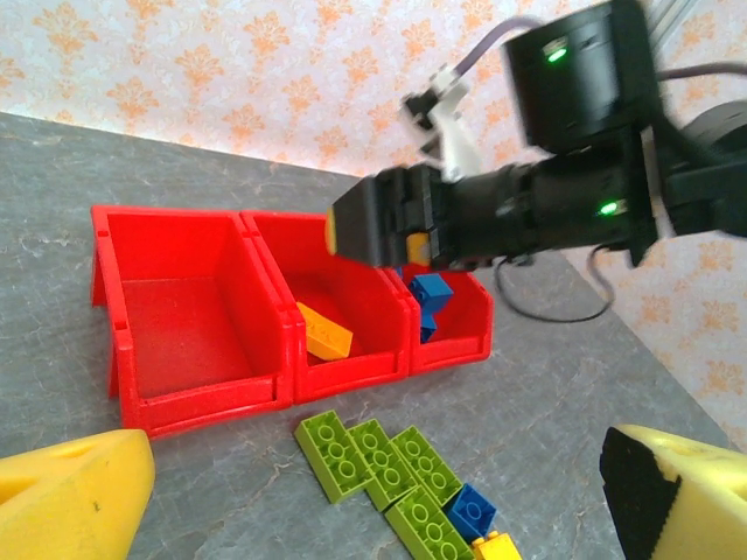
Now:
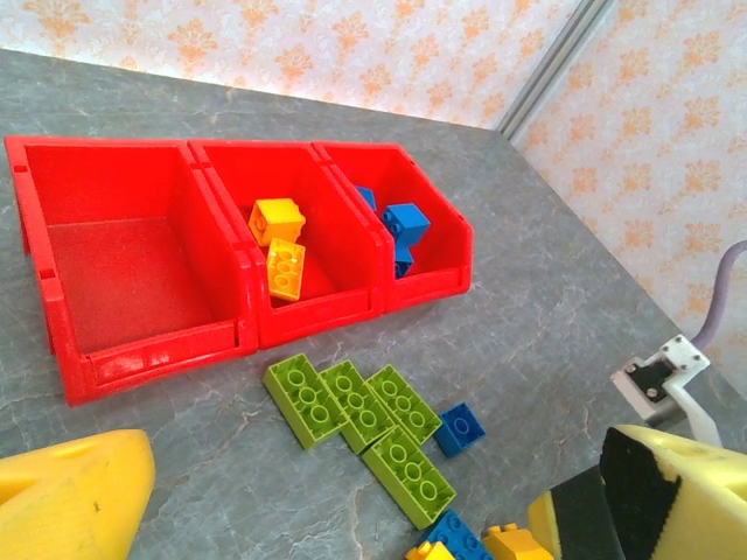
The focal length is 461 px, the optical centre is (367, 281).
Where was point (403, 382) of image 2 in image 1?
[425, 443]
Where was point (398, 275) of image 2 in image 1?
[422, 341]
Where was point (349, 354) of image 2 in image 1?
[375, 413]
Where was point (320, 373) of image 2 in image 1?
[348, 430]
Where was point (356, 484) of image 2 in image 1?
[378, 542]
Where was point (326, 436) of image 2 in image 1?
[352, 492]
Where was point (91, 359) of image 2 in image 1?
[148, 404]
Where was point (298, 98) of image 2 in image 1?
[332, 173]
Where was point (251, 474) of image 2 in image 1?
[280, 524]
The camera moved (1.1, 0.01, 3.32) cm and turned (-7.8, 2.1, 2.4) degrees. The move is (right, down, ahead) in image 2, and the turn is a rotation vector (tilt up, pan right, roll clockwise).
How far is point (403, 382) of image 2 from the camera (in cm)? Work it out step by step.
Match in image 1: (425, 443)
Lens distortion: small
Corrected for the turn = (425, 443) rotated by (7.8, -2.1, -2.4) degrees = (411, 373)
Parallax in y = 373 - 382 = -9 px, too small to triangulate
Depth ≈ 37.4 cm
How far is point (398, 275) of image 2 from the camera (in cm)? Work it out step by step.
Match in image 1: (422, 341)
Lens distortion: small
Corrected for the turn = (422, 341) rotated by (7.8, -2.1, -2.4) degrees = (406, 276)
Parallax in x = 406 - 398 = 8 px, too small to triangulate
Depth ≈ 47.2 cm
